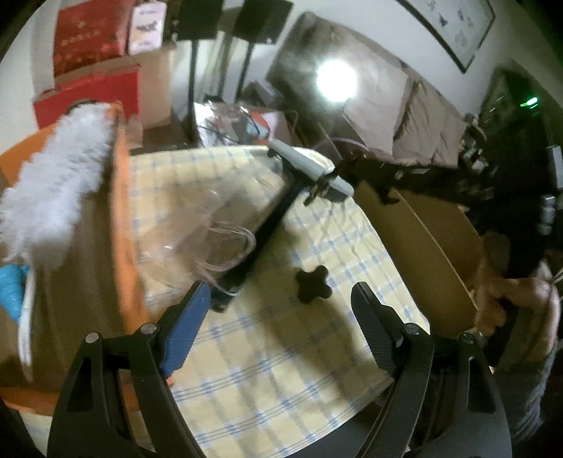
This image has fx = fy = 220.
Estimate the distance between the camera and pixel (245,250). No need to be exact. Answer: 23 cm
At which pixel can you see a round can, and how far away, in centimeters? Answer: not in frame
Tell me whether pixel (202,130) is closer to the camera than the small black star knob. Answer: nope
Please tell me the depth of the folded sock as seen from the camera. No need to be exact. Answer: not visible
